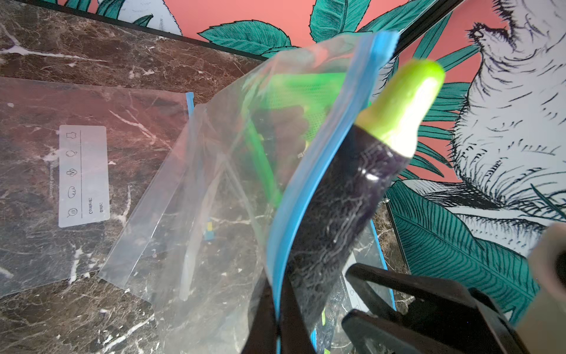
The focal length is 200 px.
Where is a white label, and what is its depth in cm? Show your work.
Location: (83, 157)
Edge pixels: (84, 125), (84, 223)
Apparent size = 223 − 125 = 98 px
Real size ≈ 13.8 cm
Depth = focal length × real size / apparent size = 200 × 13.8 / 98 = 28.2 cm
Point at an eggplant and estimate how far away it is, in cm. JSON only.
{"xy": [376, 150], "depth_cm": 7.6}
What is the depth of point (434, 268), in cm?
56.6
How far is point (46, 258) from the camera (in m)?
0.246
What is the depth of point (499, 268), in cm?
45.5
